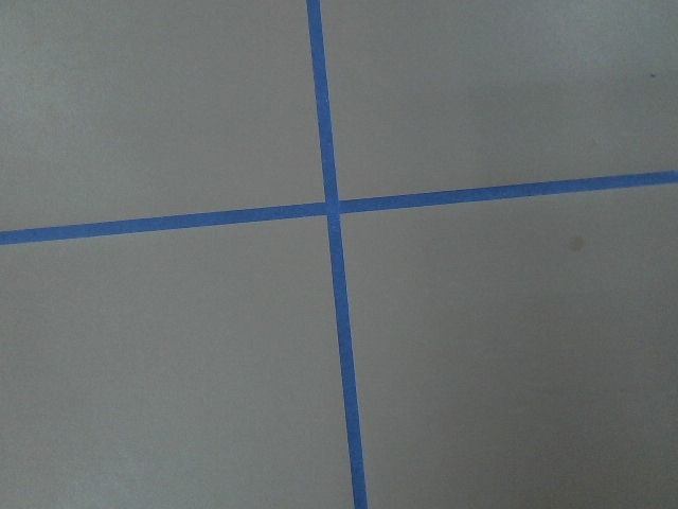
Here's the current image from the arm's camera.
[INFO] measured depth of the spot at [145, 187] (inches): 14.7
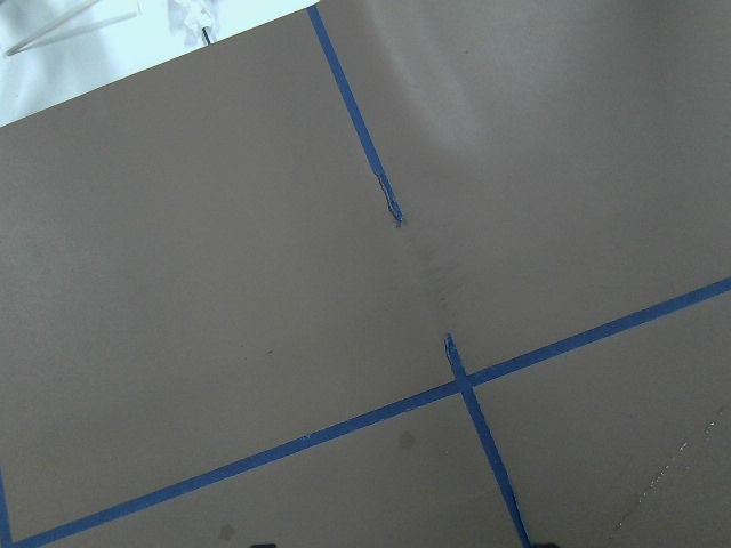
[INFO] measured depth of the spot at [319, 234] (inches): 18.7
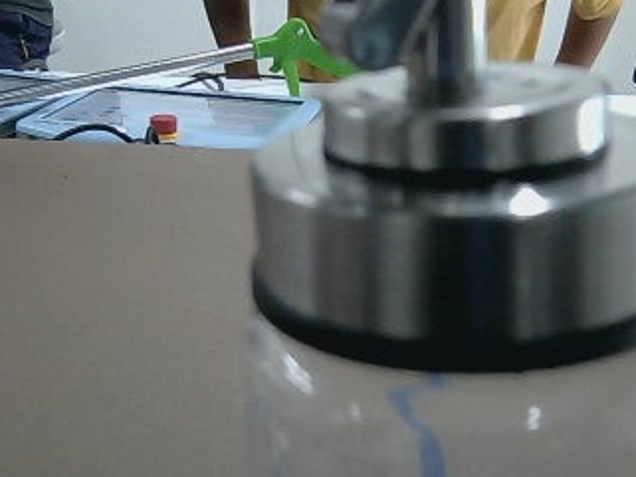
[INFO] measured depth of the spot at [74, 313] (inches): 16.6
